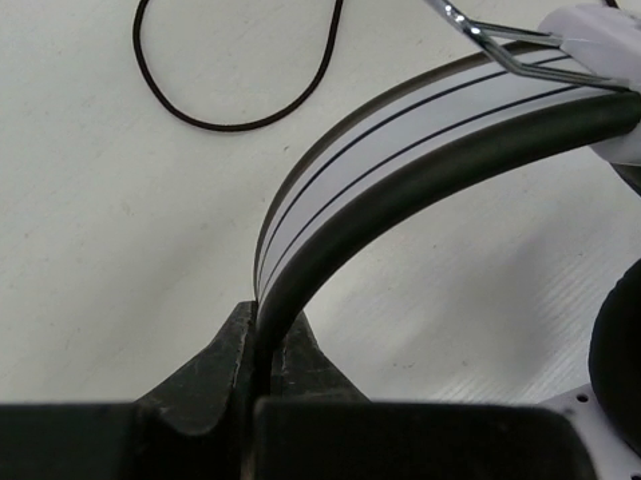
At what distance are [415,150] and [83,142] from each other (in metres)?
0.306

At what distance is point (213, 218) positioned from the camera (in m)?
0.334

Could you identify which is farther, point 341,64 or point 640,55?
point 341,64

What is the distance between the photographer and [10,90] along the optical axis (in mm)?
349

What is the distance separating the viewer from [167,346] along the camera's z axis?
32.4 centimetres

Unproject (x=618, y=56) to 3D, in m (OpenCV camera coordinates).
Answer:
(0.052, -0.032, 0.094)

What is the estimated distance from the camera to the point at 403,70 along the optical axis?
343 mm

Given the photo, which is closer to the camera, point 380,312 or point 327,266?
point 327,266

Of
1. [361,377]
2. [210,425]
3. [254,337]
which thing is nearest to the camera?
[210,425]

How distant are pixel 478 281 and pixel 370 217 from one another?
0.250 metres

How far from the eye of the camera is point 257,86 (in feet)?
1.130

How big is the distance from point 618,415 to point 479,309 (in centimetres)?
14.7

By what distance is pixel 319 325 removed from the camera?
32.4cm

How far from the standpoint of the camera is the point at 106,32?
1.157ft

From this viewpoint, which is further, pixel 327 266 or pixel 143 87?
pixel 143 87

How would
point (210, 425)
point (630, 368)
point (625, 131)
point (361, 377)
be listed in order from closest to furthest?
1. point (210, 425)
2. point (625, 131)
3. point (630, 368)
4. point (361, 377)

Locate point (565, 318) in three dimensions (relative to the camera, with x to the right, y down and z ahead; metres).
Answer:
(0.147, 0.048, 0.320)

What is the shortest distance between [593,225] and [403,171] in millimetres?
280

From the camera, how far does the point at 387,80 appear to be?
0.343 metres

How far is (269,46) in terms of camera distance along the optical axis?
348mm

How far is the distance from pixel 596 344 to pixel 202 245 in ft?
0.741

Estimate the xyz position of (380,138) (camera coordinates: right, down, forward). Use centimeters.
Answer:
(1.2, -2.0, 10.6)

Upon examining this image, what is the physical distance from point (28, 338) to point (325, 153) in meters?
0.295
